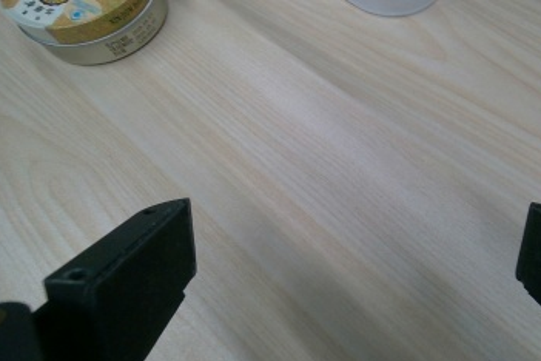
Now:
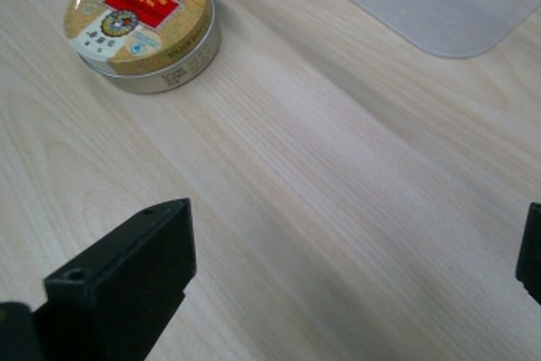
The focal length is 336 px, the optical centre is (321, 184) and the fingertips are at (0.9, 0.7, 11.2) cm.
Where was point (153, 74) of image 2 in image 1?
[96, 42]
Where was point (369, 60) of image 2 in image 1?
[313, 23]
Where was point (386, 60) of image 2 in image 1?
[329, 22]
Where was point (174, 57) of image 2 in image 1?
[117, 24]
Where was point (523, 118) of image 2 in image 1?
[461, 67]
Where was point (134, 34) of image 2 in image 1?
[74, 2]
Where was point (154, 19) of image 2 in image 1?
out of view
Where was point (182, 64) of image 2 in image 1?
[126, 31]
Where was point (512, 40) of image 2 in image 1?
out of view
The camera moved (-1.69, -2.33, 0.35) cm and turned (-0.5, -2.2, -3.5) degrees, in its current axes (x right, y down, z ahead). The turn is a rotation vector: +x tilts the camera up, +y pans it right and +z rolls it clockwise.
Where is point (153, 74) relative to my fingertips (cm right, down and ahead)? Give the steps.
Match in image 1: (96, 42)
Lens distortion: small
Without the rotation = (96, 42) rotated by (0.5, 2.2, 3.5) degrees = (122, 29)
Parallax in y = 29 - 74 = -45 px
Pixels from centre = 29 - 184 = -155 px
Depth = (focal length * move down - pixels from centre * move ahead) / parallax = (336 * (-2.33) - (-155) * 0.35) / (-45) = (-782.88 - (-54.25)) / (-45) = -728.63 / (-45) = 16.2 cm
Right of the camera = (x - centre x) * depth / focal length = (153 - 321) * 16.2 / 336 = -8.1 cm
Down from the camera = (y - centre y) * depth / focal length = (74 - 184) * 16.2 / 336 = -5.3 cm
Offset = (right, down, depth) - fingertips = (-8.1, -5.3, 16.2) - (0.9, 0.7, 11.2) = (-9.0, -6.0, 5.0) cm
Is that point where the fingertips would close? no
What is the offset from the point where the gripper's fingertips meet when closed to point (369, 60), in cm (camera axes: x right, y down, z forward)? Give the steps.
Match in image 1: (313, 23)
Lens distortion: small
Without the rotation = (313, 23) rotated by (0.5, 2.2, 3.5) degrees = (336, 20)
Parallax in y = 20 - 60 = -40 px
Pixels from centre = 20 - 184 = -164 px
Depth = (focal length * move down - pixels from centre * move ahead) / parallax = (336 * (-2.33) - (-164) * 0.35) / (-40) = (-782.88 - (-57.4)) / (-40) = -725.48 / (-40) = 18.1 cm
Right of the camera = (x - centre x) * depth / focal length = (369 - 321) * 18.1 / 336 = 2.6 cm
Down from the camera = (y - centre y) * depth / focal length = (60 - 184) * 18.1 / 336 = -6.7 cm
Offset = (right, down, depth) - fingertips = (2.6, -6.7, 18.1) - (0.9, 0.7, 11.2) = (1.7, -7.4, 6.9) cm
Is that point where the fingertips would close? no
